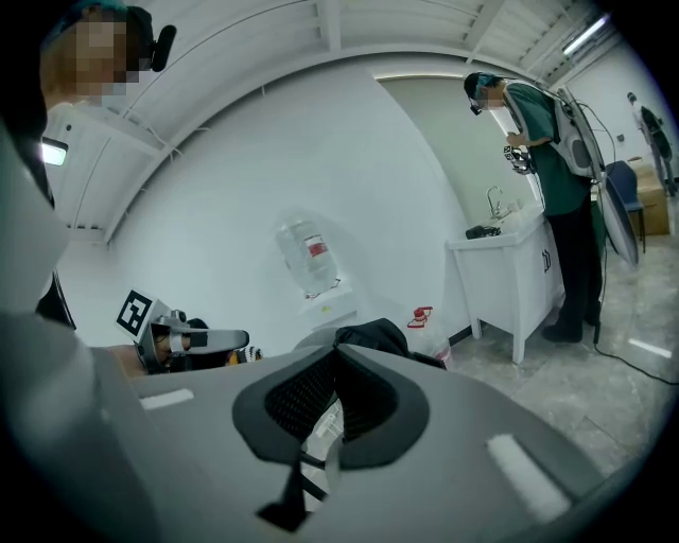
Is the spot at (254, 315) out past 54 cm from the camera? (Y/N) Y
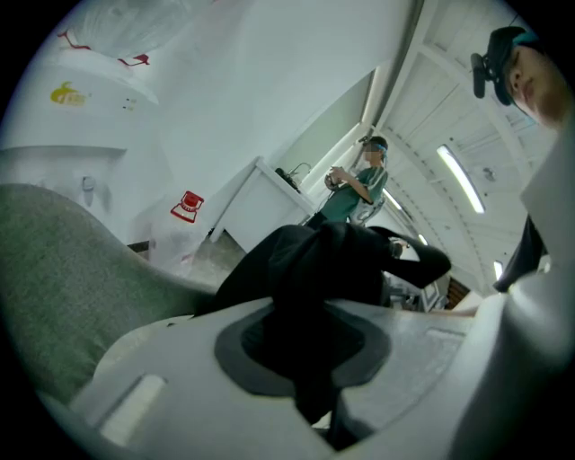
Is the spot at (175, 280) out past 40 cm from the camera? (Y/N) N
